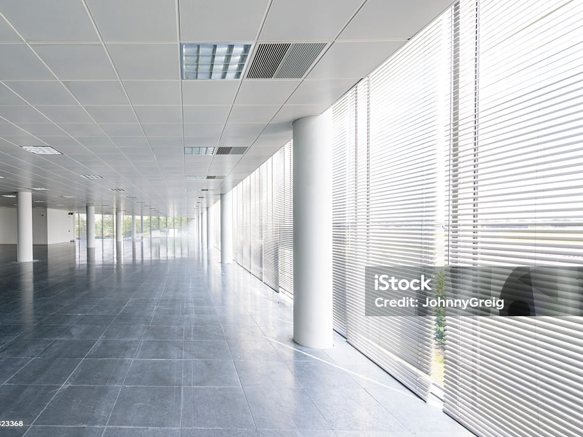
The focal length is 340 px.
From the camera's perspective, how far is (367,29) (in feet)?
9.98

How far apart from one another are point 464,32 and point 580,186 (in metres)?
1.79

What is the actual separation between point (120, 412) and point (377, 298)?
3.09 metres

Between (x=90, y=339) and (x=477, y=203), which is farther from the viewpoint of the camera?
(x=90, y=339)

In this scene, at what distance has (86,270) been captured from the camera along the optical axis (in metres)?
14.0

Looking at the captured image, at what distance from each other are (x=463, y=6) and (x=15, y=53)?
422cm

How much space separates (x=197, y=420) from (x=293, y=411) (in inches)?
36.1

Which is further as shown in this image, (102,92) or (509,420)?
(102,92)

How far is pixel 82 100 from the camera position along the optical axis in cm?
463

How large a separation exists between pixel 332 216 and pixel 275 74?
7.85 ft

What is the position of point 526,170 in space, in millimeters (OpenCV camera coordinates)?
(1637, -336, 2344)

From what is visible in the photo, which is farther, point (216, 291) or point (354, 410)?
point (216, 291)

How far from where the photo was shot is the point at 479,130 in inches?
109

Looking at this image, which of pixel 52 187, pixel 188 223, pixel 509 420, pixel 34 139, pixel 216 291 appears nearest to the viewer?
pixel 509 420

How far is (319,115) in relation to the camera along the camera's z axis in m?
5.28

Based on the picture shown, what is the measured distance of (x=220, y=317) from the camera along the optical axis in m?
6.95

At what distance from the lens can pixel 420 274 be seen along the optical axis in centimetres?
355

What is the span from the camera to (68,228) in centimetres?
3580

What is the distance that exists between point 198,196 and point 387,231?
50.6 feet

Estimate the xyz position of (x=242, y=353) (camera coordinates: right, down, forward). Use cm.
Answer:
(-70, 194, 496)

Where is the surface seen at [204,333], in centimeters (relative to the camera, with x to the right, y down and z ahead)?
(-148, 196, 590)

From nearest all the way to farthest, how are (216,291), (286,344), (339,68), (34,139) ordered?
(339,68)
(286,344)
(34,139)
(216,291)

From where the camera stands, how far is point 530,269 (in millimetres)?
2315
